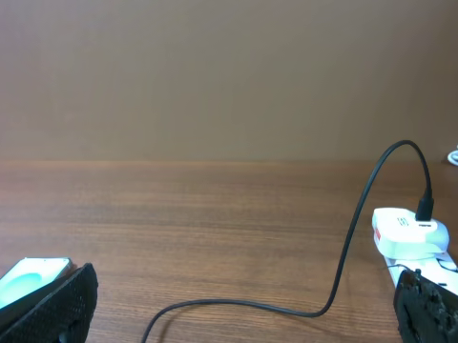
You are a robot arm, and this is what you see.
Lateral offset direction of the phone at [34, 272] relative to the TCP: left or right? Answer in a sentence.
To center on the phone at [34, 272], the arm must translate left.
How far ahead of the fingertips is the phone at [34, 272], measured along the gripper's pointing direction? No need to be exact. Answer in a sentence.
Ignoring sideways offset, the phone at [34, 272] is ahead of the fingertips along the approach axis by 0.20 m.
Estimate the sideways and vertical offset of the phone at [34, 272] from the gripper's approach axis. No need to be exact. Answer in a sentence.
To center the phone at [34, 272] on the tool axis, the gripper moves 0.25 m left and 0.19 m down.
